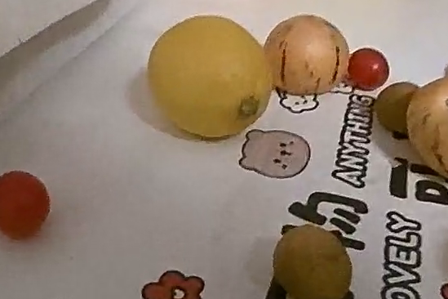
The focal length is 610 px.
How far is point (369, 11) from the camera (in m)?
0.46
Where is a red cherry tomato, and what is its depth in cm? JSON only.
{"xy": [19, 198], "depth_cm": 20.8}
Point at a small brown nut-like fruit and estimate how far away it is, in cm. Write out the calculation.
Location: (313, 267)
Opposite edges: (273, 267), (352, 267)
Apparent span = 352 - 273 = 79 px
Real span ≈ 2.7 cm
Distance = focal length * real span / apparent span = 610 * 2.7 / 79 = 20.8 cm
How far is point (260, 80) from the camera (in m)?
0.27
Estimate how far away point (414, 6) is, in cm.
47.5
